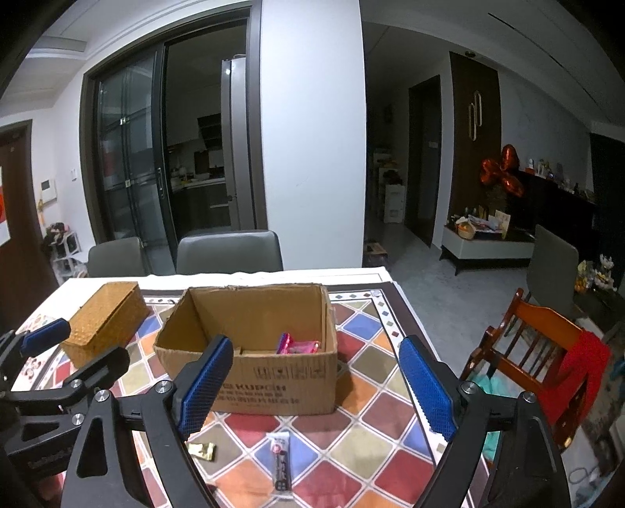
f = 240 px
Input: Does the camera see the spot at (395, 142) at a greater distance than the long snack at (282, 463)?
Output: Yes.
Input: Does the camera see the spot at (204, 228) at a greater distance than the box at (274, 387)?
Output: Yes.
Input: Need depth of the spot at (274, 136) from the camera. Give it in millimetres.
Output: ~1185 millimetres.
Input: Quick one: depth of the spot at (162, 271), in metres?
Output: ~1.696 metres.
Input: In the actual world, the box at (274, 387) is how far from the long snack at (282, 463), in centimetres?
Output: ~11.0 centimetres.
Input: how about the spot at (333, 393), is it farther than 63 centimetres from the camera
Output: No.
